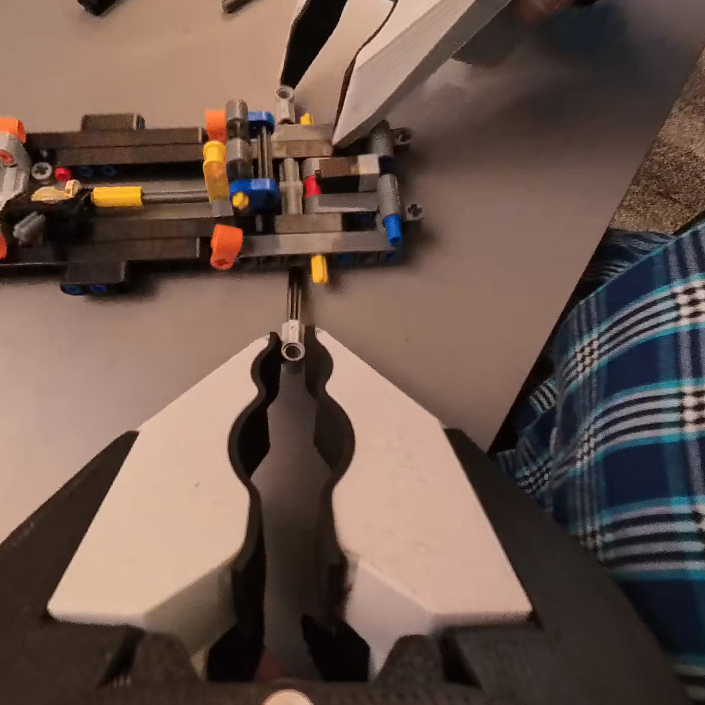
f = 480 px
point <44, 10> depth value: 7.8 in
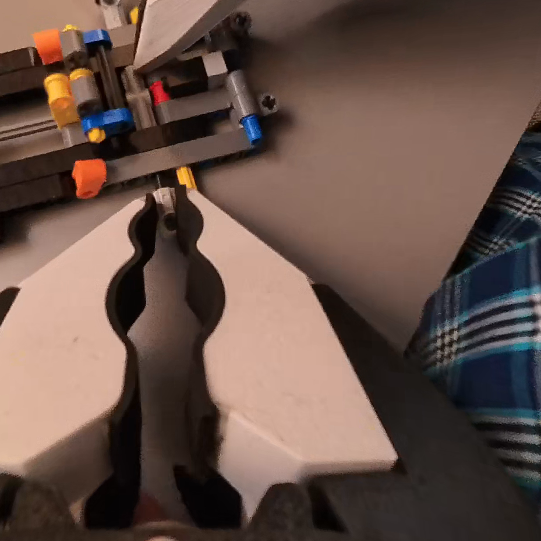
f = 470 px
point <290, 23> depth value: 6.8 in
